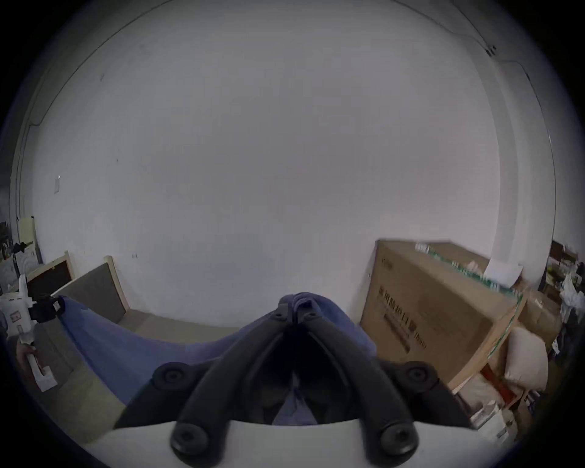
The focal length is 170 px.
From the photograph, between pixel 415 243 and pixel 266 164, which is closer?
pixel 266 164

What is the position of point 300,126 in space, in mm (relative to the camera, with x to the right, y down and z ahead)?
(33, -428, 601)

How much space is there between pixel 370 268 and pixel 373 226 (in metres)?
0.206

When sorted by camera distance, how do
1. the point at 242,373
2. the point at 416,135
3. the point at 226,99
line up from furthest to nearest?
the point at 416,135 > the point at 226,99 > the point at 242,373

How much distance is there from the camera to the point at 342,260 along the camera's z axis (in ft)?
2.451

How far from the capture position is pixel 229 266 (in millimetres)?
725

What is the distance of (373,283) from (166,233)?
100.5 centimetres

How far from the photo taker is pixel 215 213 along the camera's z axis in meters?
0.669

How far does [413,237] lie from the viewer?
0.720 meters

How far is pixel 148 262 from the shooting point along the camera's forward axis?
2.301ft

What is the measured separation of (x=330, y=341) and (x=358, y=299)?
85.4 cm

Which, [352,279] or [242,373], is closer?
[242,373]

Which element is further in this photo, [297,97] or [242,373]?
[297,97]

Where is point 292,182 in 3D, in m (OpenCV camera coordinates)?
(0.001, -0.203, 0.657)

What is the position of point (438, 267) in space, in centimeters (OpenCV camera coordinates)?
(47.9, 11.0, 42.7)

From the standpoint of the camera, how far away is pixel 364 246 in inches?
29.03

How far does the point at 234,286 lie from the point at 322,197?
55.3 cm

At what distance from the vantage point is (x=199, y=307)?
771mm

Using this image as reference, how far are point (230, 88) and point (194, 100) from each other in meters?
0.174

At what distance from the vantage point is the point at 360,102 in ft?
1.876

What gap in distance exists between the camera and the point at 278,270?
2.434 feet

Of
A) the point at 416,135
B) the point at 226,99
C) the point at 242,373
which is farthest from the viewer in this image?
the point at 416,135

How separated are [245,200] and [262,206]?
0.072 m
